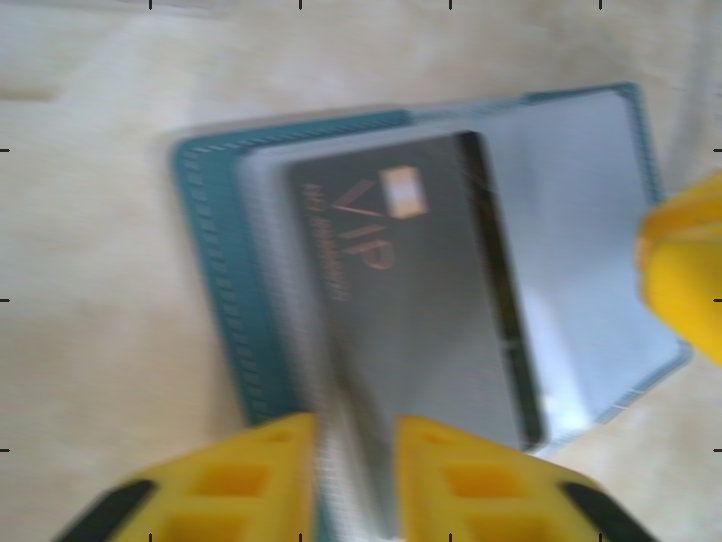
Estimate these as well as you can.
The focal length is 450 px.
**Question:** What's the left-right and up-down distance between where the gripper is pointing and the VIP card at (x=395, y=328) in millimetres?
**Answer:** 8 millimetres to the right, 17 millimetres up

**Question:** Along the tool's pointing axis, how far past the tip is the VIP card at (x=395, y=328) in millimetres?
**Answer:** 16 millimetres

